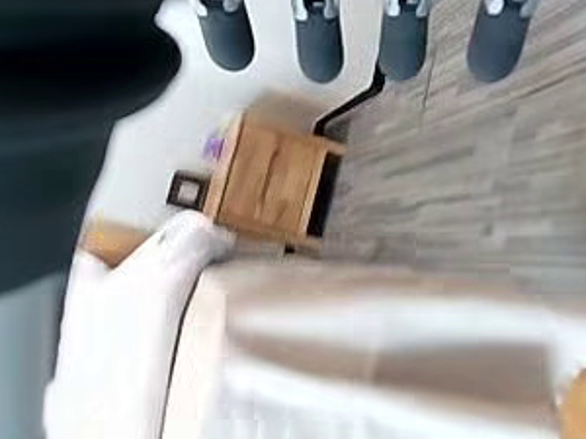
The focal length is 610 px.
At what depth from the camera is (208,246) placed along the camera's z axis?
2.738ft

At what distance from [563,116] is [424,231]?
1.412ft

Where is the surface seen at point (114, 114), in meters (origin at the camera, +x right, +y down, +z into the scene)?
(-0.024, -0.015, 0.084)

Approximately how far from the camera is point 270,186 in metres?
2.082

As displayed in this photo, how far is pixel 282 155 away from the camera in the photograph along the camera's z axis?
6.854 feet

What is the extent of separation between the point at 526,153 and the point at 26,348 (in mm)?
1068

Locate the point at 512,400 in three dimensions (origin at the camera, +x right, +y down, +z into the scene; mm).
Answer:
(211, 173, 595)

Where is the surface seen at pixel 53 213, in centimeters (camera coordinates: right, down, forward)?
(-3.6, -0.1, 9.5)

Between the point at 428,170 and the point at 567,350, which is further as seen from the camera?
the point at 428,170

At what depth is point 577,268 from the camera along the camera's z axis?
0.894m

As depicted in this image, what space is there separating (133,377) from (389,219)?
96.0 cm

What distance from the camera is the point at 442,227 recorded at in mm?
1278

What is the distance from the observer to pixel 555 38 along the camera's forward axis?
3.506 ft

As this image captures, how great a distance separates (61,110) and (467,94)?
1331 millimetres

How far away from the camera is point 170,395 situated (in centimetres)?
63.1

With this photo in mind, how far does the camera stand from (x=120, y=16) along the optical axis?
7.5cm

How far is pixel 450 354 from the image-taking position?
61.1 cm

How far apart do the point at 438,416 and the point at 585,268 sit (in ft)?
1.392

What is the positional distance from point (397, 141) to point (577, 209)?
2.392ft
